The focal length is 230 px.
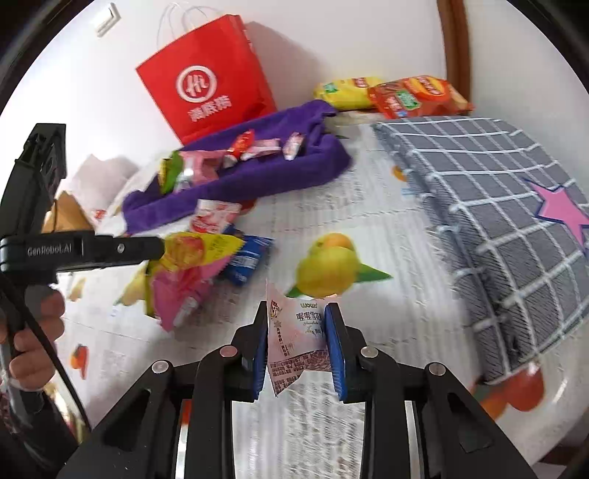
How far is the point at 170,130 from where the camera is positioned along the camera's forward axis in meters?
0.509

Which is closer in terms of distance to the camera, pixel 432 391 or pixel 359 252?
pixel 432 391

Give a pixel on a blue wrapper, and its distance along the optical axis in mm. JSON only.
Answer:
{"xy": [246, 259], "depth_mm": 198}

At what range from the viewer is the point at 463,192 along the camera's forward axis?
15.4 centimetres

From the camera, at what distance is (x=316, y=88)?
1.336ft

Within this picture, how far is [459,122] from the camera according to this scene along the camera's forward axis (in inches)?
9.18

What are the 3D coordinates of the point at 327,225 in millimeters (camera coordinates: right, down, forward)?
(27, -24, 214)

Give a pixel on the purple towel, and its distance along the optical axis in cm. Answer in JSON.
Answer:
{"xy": [265, 177], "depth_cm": 24.8}

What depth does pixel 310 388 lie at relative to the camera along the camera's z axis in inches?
5.15

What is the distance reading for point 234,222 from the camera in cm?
25.2

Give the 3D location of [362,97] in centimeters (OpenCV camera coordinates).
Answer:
(12.6, -30.0, 36.0)

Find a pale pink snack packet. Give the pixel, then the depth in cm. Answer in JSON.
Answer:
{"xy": [294, 340], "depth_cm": 9.9}

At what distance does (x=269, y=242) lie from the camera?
8.20 inches

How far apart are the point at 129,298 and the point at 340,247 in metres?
0.263

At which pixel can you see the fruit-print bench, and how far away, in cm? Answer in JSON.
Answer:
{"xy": [387, 228], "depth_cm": 19.3}

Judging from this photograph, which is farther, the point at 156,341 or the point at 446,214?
the point at 156,341

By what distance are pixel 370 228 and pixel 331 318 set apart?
0.123 metres

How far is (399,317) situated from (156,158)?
753 millimetres

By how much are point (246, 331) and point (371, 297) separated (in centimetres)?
10.2

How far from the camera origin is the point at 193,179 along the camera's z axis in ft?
0.922

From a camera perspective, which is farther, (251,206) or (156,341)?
(251,206)
